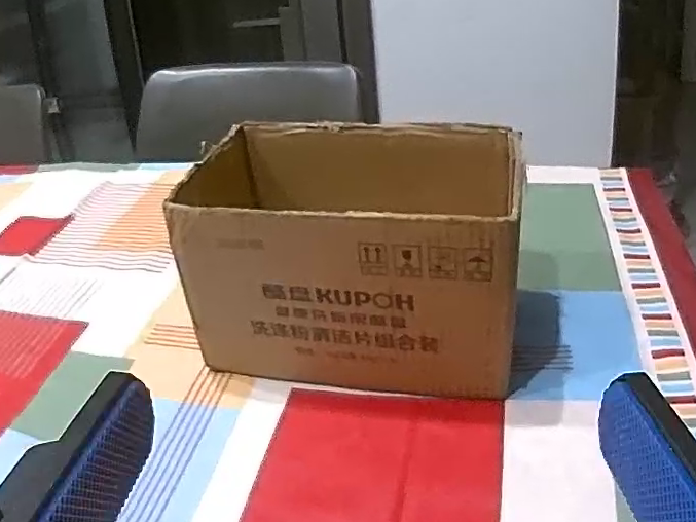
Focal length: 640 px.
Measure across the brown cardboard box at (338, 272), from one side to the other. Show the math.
True size ≈ 20.6 cm
Edge pixels: (332, 384), (348, 125)
Size in the image = √((348 - 332)² + (384 - 125)²) = 259 px
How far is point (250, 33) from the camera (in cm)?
363.8
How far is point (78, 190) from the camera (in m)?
0.824
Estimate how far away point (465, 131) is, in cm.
49.4
